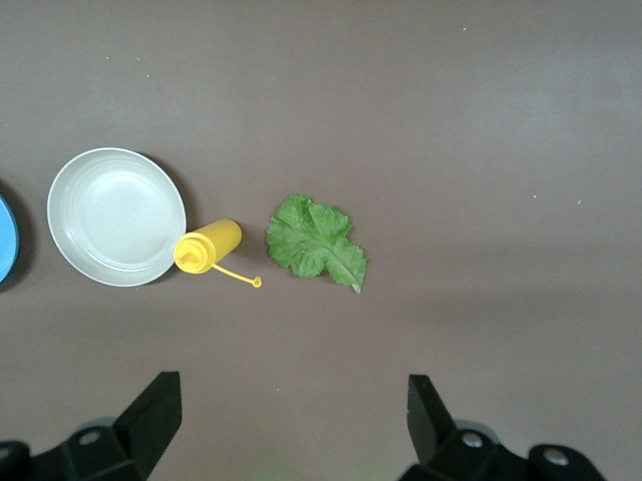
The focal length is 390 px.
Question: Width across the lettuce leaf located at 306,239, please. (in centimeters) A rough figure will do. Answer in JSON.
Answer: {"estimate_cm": 14}

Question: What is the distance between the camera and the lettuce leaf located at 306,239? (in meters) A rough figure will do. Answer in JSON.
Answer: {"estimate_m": 0.56}

